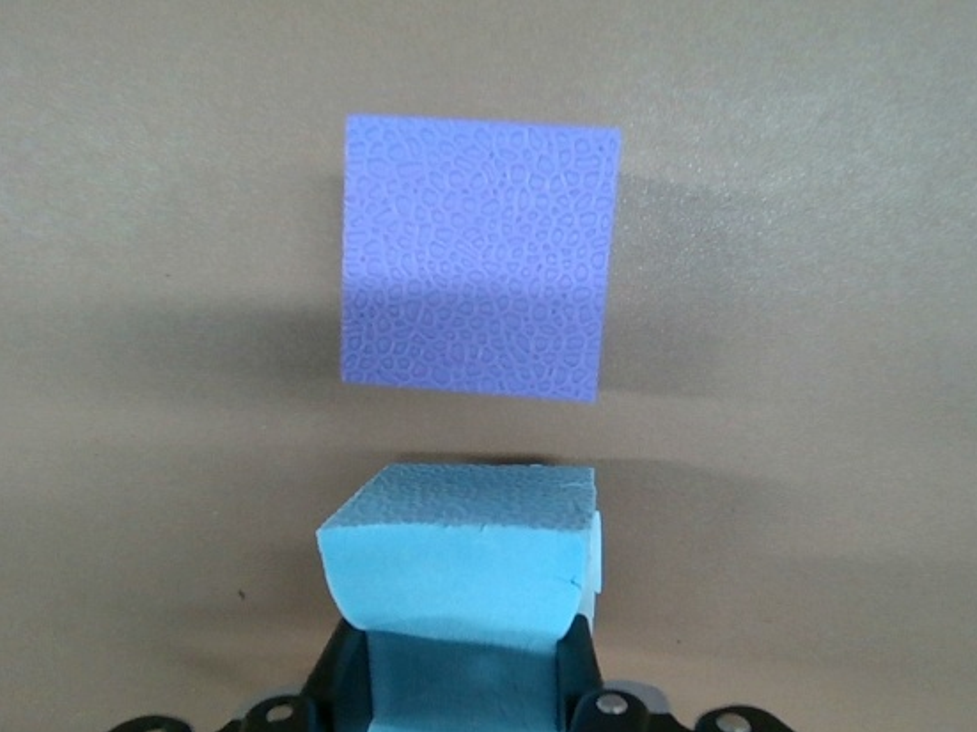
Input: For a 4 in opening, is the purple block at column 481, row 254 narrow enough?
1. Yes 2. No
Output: 1.
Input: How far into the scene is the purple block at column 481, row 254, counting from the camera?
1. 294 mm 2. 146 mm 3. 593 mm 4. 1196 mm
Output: 2.
